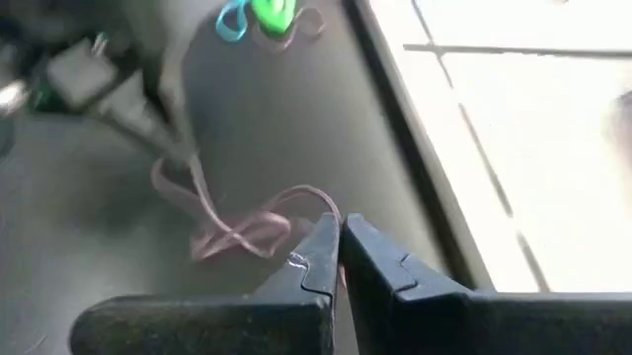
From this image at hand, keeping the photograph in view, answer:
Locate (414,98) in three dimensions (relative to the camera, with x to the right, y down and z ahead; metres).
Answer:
(0.093, -0.077, 0.304)

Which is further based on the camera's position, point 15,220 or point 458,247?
point 458,247

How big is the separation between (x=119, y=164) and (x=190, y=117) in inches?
2.34

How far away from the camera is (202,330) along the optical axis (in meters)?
0.034

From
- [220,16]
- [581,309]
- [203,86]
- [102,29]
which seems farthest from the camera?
[220,16]

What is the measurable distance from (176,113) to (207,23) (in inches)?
5.90

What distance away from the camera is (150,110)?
0.168 metres

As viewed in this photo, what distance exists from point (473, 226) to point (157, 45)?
0.263m

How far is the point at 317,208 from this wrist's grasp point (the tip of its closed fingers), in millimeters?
142

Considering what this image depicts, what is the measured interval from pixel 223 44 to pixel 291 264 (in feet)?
0.866

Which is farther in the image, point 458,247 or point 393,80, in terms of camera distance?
point 393,80

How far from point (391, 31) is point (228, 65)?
18.1cm

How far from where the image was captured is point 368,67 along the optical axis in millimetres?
326

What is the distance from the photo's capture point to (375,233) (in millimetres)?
88

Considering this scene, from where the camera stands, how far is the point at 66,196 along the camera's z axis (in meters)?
0.200

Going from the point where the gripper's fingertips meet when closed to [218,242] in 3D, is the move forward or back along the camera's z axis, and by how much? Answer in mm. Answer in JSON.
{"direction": "forward", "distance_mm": 109}

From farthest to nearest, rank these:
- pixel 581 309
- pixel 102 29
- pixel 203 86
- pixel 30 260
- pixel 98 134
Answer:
pixel 203 86 → pixel 98 134 → pixel 30 260 → pixel 102 29 → pixel 581 309

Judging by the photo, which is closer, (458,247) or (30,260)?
(30,260)

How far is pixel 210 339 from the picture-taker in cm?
3.4

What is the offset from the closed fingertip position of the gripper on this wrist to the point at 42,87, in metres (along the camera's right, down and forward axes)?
(-0.116, -0.054, 0.013)

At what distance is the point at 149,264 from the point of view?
0.657 feet

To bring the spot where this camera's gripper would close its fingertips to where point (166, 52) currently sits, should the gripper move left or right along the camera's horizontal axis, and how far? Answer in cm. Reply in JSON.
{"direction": "left", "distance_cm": 8.2}

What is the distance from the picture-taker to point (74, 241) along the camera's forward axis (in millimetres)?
192

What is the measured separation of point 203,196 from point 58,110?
0.108m

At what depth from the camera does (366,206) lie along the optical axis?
0.869 ft

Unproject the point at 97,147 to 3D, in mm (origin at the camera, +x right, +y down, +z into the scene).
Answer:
(-149, -21, 216)

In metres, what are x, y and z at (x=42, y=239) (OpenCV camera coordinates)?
(-0.161, 0.036, 0.187)
